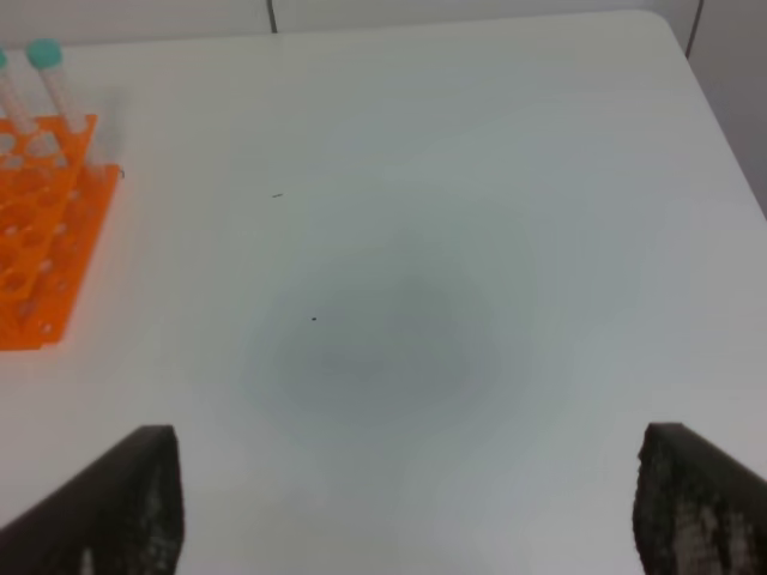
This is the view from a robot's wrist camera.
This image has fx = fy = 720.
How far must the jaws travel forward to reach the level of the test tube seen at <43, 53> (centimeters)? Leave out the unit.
38.6
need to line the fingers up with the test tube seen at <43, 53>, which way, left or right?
left
